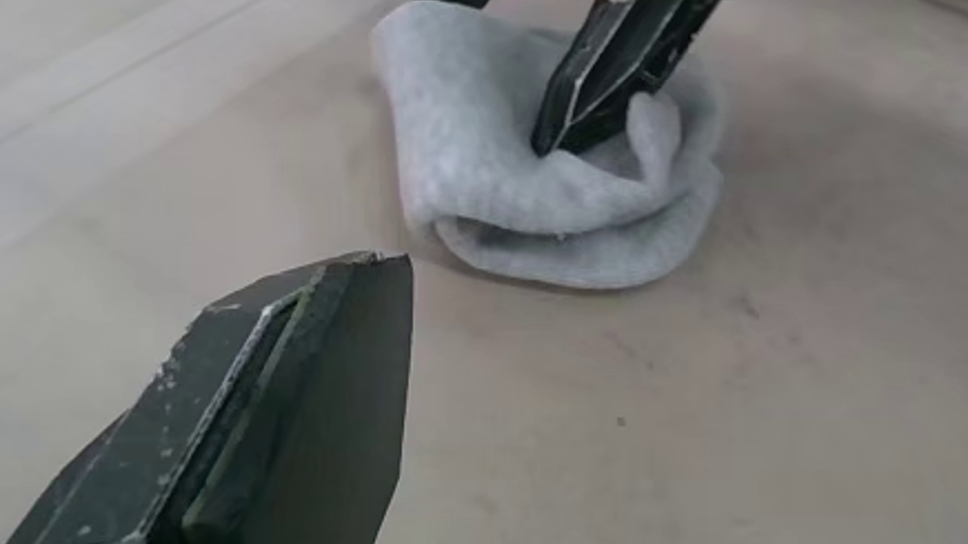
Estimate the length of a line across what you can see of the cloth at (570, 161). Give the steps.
Actual size ~ 10.1 cm
Opposite edges: (393, 121), (717, 195)
Apparent size = sqrt((717 - 393)**2 + (195 - 121)**2) = 332 px
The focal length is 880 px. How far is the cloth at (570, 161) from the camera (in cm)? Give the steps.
Depth = focal length * actual size / apparent size = 880 * 10.1 / 332 = 26.8 cm
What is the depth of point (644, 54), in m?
0.247
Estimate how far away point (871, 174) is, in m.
0.301
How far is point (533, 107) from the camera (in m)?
0.265
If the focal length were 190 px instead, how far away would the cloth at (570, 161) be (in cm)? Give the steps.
Depth = focal length * actual size / apparent size = 190 * 10.1 / 332 = 5.8 cm
